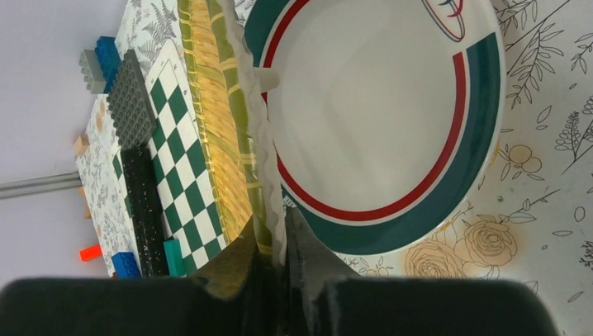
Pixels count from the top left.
Question: The desk near x=554, y=176 vs the teal-rimmed plate near x=372, y=101, which is nearer the lens?
Answer: desk

Question: The point at x=488, y=273 vs the point at x=344, y=234, which is nearer the lens?
Answer: point at x=488, y=273

Question: The point at x=572, y=247 vs the point at x=352, y=68, which is nearer the lens?
Answer: point at x=572, y=247

